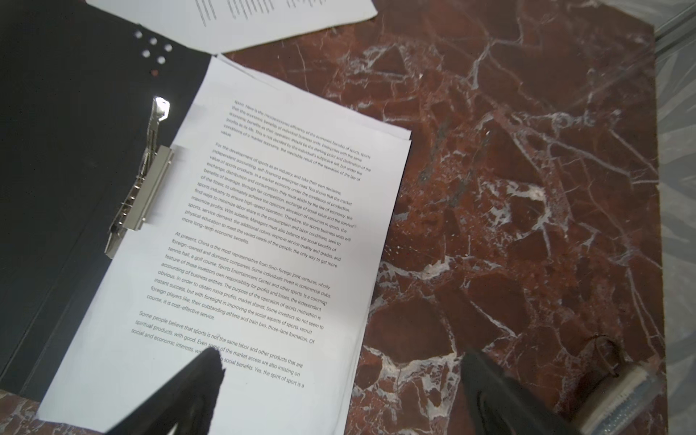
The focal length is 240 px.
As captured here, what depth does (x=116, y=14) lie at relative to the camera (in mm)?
250

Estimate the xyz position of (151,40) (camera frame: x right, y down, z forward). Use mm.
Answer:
(-191, -171, 249)

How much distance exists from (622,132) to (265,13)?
1.555 feet

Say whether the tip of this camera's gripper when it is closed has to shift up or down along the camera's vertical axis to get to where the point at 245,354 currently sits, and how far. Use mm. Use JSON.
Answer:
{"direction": "down", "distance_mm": 56}

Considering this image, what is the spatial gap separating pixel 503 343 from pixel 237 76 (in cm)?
37.0

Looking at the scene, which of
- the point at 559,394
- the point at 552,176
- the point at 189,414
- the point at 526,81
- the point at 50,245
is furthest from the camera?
the point at 526,81

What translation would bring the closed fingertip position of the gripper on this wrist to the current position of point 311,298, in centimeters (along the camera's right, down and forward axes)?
(-2.3, 1.6, 12.6)

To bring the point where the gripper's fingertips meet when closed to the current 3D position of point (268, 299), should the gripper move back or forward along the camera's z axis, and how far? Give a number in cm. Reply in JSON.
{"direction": "forward", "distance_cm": 12.2}

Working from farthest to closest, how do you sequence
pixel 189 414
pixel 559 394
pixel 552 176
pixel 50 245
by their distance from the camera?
pixel 552 176 > pixel 559 394 > pixel 50 245 > pixel 189 414

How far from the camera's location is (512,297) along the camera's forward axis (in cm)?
25.6

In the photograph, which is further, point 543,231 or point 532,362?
point 543,231

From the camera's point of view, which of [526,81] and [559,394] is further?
[526,81]

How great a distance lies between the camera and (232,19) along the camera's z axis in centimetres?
26.9

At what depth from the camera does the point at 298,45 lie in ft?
0.91

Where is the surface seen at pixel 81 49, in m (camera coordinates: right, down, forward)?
(-0.249, -0.154, 0.237)

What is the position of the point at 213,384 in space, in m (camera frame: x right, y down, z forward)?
(-0.045, 0.055, 0.088)

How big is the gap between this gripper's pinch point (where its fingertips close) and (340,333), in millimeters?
133

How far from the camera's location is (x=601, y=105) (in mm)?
328

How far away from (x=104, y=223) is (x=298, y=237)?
16.5 centimetres

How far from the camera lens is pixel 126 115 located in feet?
0.76

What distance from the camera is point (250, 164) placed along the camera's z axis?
0.24 m

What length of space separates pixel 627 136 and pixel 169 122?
0.55 metres

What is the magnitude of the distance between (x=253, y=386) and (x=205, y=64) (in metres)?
0.29

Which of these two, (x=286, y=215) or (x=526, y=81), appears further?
(x=526, y=81)

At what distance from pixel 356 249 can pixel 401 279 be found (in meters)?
0.05

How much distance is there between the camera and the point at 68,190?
0.21 m

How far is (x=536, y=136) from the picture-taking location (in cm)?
30.2
